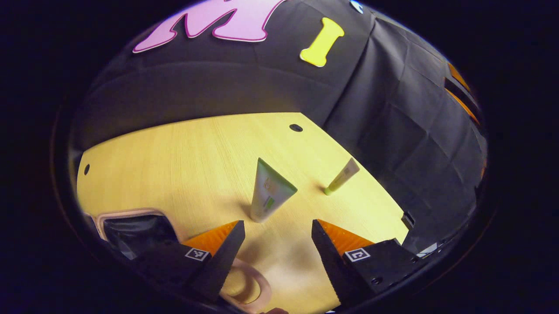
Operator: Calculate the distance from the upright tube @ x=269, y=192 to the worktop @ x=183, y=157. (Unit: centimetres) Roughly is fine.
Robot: about 27 cm
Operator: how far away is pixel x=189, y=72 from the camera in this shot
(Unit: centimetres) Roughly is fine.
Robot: about 24 cm
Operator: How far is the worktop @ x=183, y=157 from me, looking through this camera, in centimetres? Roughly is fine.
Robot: about 29 cm
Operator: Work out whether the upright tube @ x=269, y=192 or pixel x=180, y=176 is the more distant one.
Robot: pixel x=180, y=176
